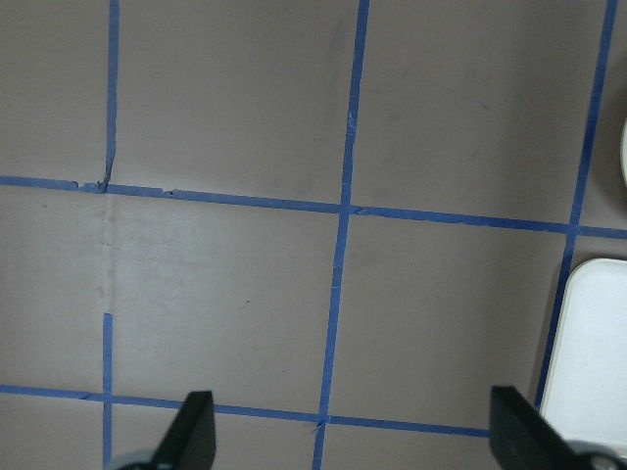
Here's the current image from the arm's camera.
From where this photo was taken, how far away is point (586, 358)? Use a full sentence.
From the lens, point (586, 358) is about 19.6 inches away.
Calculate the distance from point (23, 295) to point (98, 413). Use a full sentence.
The distance of point (23, 295) from point (98, 413) is about 6.3 inches.
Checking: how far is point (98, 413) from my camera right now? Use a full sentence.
The distance from the camera to point (98, 413) comes out to 20.6 inches.
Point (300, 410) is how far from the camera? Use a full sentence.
In this image, the depth of point (300, 410) is roughly 20.4 inches.
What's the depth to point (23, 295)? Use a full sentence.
In camera coordinates, point (23, 295) has a depth of 19.7 inches.
